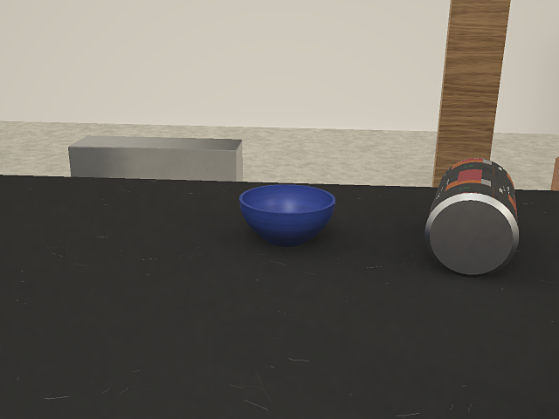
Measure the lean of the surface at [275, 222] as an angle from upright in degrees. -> 13 degrees
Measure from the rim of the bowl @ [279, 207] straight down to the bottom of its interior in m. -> 0.035 meters
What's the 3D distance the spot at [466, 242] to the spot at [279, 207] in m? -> 0.174 meters
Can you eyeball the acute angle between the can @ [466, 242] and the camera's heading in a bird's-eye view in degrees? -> 19 degrees
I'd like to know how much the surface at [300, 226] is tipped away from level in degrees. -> 70 degrees
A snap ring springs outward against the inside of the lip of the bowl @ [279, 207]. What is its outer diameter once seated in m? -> 0.076 meters
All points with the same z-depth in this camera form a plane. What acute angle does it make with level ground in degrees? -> 71 degrees
